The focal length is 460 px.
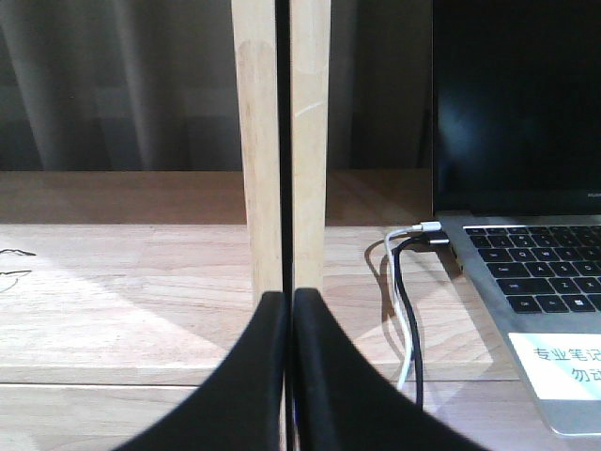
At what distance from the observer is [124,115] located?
24.92 inches

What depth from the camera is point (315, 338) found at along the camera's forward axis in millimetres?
90

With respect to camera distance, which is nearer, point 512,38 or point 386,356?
point 386,356

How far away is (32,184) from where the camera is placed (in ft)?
1.753

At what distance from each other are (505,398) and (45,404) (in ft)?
1.018

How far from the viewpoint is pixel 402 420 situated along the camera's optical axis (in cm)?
6.5

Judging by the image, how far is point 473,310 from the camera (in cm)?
34.2

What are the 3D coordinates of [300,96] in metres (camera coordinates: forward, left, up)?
(0.214, -0.005, 0.050)

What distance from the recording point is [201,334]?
12.67 inches

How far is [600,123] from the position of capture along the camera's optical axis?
43.7cm

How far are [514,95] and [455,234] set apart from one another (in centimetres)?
14.4

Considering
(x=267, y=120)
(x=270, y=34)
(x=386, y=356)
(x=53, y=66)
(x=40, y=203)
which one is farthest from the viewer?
(x=53, y=66)

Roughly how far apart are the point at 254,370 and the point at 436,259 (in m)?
0.346

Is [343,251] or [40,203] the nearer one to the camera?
[343,251]

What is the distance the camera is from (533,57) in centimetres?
42.8

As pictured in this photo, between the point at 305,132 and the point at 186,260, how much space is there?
21.6 cm

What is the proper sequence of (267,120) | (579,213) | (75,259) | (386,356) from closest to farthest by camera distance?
(267,120) < (386,356) < (75,259) < (579,213)

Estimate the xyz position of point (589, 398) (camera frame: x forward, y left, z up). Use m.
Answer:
(0.264, -0.170, -0.110)

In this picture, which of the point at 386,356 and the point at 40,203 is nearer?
the point at 386,356

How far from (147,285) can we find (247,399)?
32.0cm

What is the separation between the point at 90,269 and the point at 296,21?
0.291 meters

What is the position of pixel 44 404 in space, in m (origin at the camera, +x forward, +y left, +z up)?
(0.320, 0.168, -0.136)

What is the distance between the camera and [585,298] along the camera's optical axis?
1.099ft
